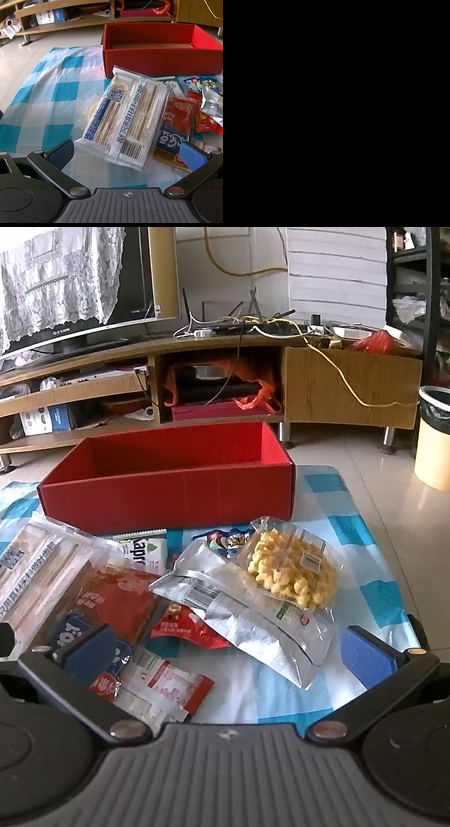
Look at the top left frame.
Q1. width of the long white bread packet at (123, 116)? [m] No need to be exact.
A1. A gripper closing on the long white bread packet at (123, 116) needs an opening of about 0.09 meters.

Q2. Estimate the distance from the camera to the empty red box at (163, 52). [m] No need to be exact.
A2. The camera is separated from the empty red box at (163, 52) by 0.31 meters.

